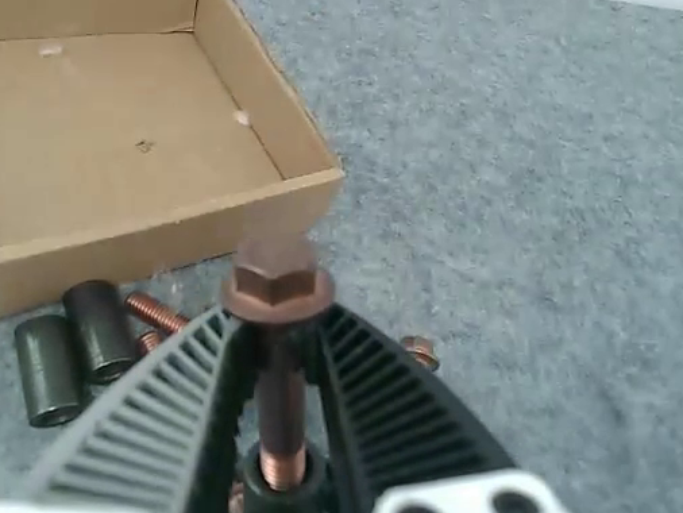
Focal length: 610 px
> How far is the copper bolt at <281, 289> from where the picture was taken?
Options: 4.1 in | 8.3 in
4.1 in
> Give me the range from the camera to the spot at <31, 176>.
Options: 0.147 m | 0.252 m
0.252 m
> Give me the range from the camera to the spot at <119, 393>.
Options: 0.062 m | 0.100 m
0.100 m
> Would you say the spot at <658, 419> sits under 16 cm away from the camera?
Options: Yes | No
No
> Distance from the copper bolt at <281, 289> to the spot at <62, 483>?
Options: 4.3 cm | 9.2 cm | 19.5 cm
4.3 cm
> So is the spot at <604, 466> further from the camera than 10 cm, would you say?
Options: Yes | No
Yes
